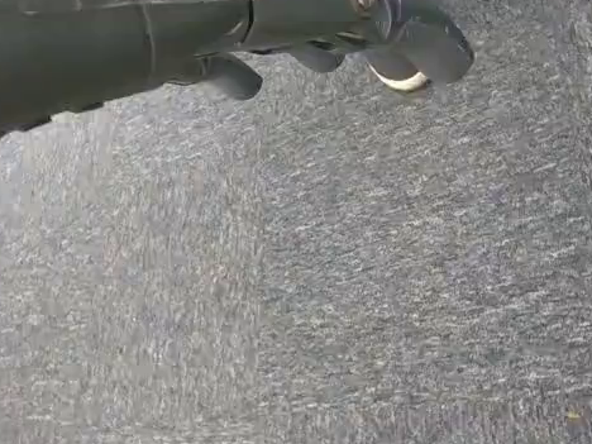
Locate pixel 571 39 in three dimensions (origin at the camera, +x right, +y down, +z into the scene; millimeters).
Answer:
(335, -222, 655)

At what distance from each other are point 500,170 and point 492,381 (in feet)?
0.83

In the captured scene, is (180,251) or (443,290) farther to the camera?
(180,251)

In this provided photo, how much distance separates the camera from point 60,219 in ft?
4.69

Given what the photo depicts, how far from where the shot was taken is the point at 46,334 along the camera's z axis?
129.6cm

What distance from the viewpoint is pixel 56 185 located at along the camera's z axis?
4.942 feet

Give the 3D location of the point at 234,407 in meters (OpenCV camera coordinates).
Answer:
(-0.092, 0.284, 0.833)

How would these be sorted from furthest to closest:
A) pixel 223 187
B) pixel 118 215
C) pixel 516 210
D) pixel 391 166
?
pixel 118 215
pixel 223 187
pixel 391 166
pixel 516 210

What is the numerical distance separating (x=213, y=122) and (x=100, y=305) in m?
0.45

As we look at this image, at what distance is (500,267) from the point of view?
2.023 feet

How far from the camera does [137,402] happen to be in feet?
3.27

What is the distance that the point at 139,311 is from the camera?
1079 millimetres

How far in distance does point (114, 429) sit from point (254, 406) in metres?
0.36

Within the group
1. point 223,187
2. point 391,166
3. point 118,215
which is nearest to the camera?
point 391,166

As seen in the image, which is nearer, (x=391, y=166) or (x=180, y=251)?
(x=391, y=166)

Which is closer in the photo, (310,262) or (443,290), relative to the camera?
(443,290)

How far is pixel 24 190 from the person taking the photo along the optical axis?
1.64 meters

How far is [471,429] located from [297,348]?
0.28 meters

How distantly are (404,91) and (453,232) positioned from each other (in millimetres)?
242

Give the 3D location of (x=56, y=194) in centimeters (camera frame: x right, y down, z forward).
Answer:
(-62.6, -7.1, 148.9)

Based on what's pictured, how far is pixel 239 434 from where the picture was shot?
0.81 meters

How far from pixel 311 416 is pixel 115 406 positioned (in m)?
0.48

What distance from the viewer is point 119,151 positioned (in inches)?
52.24
